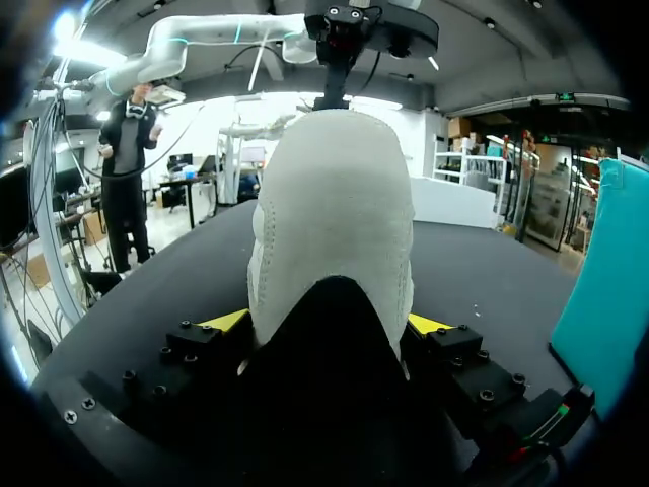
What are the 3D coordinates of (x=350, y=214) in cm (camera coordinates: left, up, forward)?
(-0.8, 0.9, 7.4)

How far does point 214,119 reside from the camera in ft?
12.97

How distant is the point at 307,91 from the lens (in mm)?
3937

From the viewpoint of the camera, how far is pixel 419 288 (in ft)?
0.63

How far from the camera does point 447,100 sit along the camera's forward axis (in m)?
3.48

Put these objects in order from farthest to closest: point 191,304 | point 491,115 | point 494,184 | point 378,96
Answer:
point 378,96
point 491,115
point 494,184
point 191,304

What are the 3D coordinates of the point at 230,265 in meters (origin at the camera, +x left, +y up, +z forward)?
(0.101, -0.027, 0.211)

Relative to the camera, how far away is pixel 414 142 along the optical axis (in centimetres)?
455.9

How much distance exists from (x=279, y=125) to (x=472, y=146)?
3.76 meters

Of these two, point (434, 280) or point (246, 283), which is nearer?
point (246, 283)

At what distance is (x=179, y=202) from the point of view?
139.12 inches

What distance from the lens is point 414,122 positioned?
4.38 metres

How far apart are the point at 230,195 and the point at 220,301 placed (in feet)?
7.08

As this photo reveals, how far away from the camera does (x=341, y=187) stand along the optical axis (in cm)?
7.4

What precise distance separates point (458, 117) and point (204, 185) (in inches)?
199.10

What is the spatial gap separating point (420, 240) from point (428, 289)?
0.16 meters

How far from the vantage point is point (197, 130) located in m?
3.97

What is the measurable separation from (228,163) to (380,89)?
4022 millimetres

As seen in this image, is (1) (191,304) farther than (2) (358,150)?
Yes

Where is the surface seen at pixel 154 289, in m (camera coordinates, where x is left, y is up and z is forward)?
(0.160, -0.047, 0.149)

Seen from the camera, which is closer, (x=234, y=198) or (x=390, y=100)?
(x=234, y=198)

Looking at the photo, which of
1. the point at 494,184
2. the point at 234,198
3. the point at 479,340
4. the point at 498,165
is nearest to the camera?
the point at 479,340

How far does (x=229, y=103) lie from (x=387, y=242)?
5.39 meters
